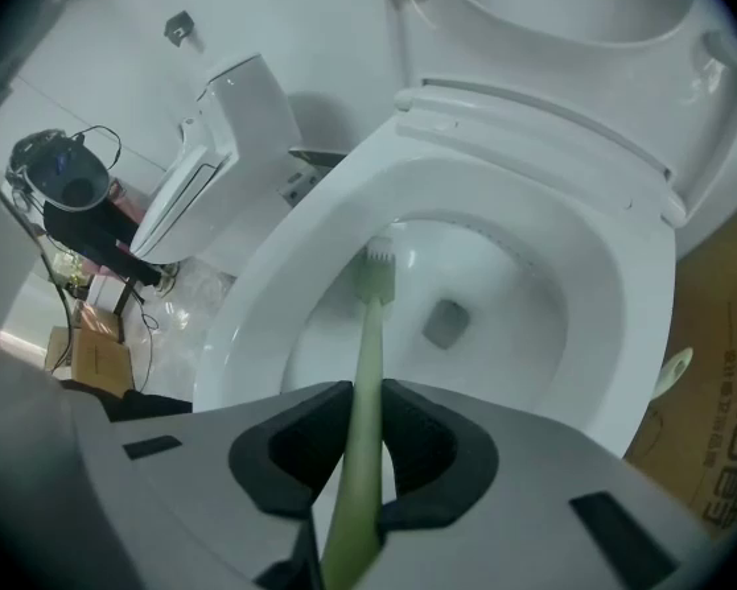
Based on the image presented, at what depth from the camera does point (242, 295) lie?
17.6 cm

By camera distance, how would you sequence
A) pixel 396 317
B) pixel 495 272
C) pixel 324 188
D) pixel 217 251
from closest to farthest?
pixel 324 188
pixel 495 272
pixel 396 317
pixel 217 251

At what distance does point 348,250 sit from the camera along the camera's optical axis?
231 mm

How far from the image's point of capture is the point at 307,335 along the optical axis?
27.4 cm

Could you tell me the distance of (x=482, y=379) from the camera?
0.951ft

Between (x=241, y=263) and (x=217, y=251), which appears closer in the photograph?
(x=217, y=251)

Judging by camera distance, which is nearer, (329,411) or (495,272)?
(329,411)

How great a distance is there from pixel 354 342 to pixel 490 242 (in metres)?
0.26

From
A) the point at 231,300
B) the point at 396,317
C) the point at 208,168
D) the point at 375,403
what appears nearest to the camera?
the point at 375,403

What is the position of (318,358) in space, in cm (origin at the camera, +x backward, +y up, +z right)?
(-28.3, -9.3, -7.2)

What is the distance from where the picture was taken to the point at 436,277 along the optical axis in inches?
13.10

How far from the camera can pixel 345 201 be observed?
0.19 meters

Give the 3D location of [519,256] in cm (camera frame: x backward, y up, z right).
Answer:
(-23.0, 5.0, 20.7)

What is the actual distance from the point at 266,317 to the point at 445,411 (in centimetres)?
17.6

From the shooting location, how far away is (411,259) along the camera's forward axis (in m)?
0.32

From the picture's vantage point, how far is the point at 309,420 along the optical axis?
0.07 m

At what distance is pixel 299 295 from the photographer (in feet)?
0.68

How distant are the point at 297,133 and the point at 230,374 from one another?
724mm

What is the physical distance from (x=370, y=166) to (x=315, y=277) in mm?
139

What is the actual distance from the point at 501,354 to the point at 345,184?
0.33 m

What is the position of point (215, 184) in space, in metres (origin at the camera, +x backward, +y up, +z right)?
(-0.456, 0.322, -0.456)

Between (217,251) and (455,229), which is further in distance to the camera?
(217,251)

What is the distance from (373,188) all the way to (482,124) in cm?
14.3
